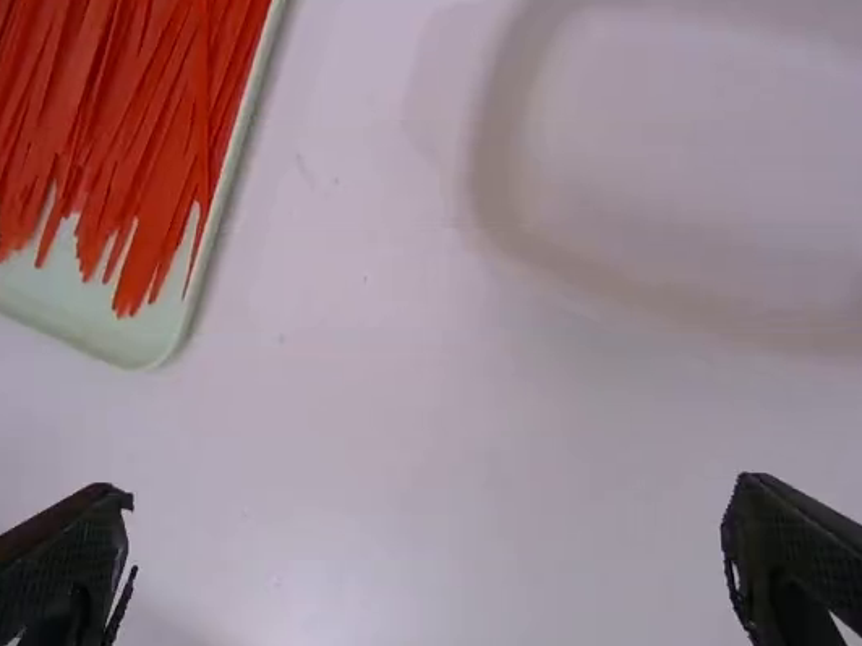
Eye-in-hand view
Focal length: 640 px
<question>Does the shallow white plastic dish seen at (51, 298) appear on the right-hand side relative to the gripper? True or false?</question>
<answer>False</answer>
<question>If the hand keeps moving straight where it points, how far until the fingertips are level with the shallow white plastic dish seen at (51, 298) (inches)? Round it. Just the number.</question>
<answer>9</answer>
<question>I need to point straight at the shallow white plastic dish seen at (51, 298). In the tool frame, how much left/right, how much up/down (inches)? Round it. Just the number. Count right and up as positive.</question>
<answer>[-8, -3]</answer>
